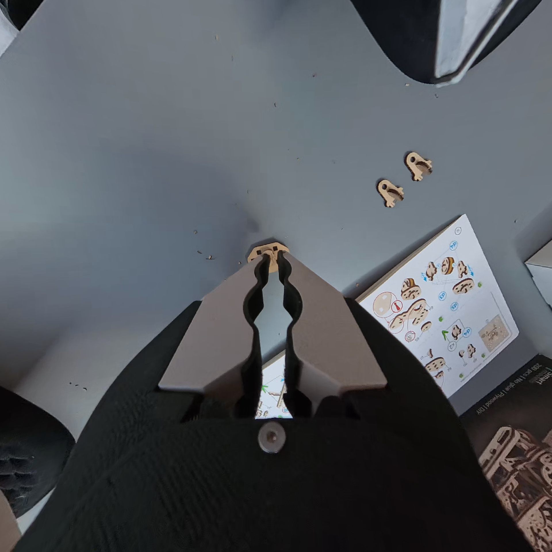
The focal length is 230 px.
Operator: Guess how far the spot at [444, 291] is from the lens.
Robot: 198mm
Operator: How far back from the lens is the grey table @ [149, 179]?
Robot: 156mm
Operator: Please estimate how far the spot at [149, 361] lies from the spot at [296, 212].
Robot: 137mm
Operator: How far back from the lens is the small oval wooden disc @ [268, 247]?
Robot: 175mm
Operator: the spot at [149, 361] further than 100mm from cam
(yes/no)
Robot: No
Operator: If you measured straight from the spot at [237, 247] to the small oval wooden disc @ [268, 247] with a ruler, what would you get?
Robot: 23mm
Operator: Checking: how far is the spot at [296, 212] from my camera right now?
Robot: 173mm
